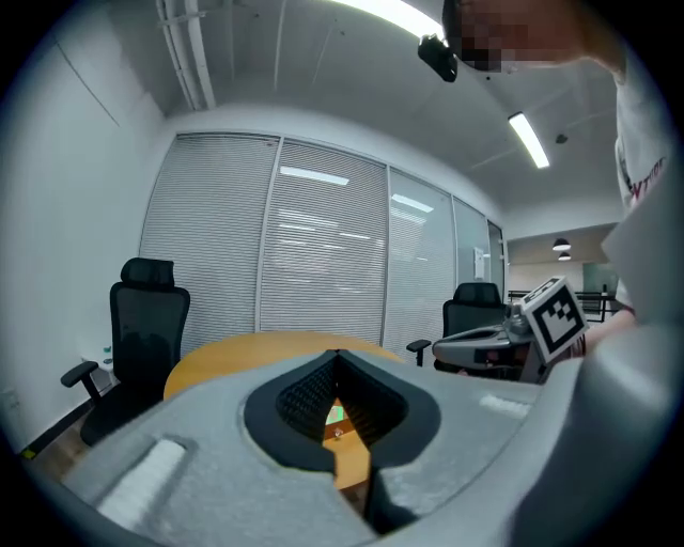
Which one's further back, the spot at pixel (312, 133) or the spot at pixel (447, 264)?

spot at pixel (447, 264)

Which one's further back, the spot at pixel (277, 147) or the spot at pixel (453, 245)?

spot at pixel (453, 245)

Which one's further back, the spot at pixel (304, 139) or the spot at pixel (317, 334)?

spot at pixel (304, 139)

